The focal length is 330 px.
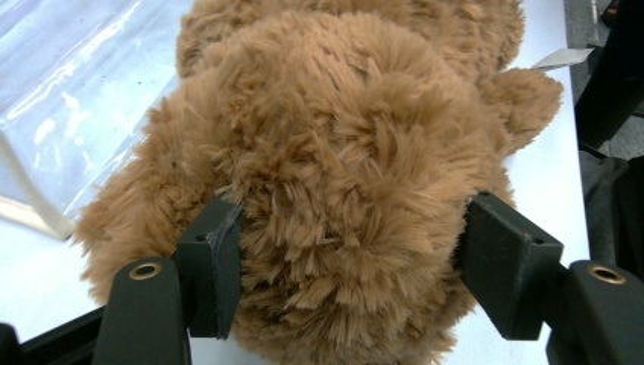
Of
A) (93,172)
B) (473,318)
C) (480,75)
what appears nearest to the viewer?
(480,75)

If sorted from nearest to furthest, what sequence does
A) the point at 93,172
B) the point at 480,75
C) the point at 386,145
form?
the point at 386,145, the point at 480,75, the point at 93,172

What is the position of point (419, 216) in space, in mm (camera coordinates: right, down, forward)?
(24, 8, 79)

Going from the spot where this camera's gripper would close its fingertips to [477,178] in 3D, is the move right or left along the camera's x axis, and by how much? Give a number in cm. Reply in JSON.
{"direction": "right", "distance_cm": 3.2}

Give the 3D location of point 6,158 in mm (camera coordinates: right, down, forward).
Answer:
(-205, -15, 213)

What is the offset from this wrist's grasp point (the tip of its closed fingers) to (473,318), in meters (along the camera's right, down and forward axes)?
(0.068, 0.062, 0.054)

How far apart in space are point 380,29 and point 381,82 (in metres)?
0.017

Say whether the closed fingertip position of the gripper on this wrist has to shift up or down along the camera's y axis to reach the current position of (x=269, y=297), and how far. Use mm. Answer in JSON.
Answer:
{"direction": "down", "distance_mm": 22}

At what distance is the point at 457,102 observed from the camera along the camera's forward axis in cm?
8.5

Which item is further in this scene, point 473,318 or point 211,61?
point 473,318

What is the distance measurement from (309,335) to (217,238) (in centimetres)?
3.6

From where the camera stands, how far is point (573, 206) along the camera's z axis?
19.9cm

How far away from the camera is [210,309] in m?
0.069

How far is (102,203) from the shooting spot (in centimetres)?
9.3

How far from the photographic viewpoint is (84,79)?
0.249m

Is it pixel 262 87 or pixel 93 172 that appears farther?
pixel 93 172

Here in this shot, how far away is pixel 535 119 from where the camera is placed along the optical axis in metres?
0.161

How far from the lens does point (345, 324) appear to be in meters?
0.082

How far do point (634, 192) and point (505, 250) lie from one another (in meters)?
0.335

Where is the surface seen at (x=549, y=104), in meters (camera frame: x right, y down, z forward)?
(0.114, -0.039, 0.164)

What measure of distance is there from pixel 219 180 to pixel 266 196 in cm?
1.4

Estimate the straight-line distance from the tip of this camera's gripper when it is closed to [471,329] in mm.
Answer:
107

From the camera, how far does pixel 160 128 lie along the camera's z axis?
0.092m

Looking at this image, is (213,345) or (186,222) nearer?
(186,222)

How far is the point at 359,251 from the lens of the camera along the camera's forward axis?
0.258 ft

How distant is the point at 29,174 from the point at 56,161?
0.016 metres

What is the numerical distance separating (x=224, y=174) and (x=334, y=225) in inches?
1.23
